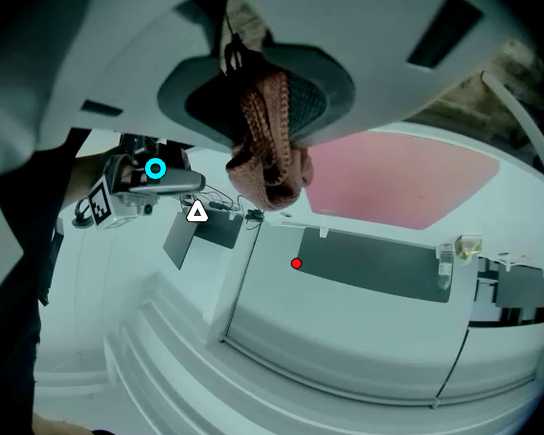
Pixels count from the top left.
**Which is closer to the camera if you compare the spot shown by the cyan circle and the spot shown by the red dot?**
The spot shown by the cyan circle.

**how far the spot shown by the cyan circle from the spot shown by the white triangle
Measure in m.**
Close to 1.027 m.

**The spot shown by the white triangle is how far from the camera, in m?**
1.077 m or so.

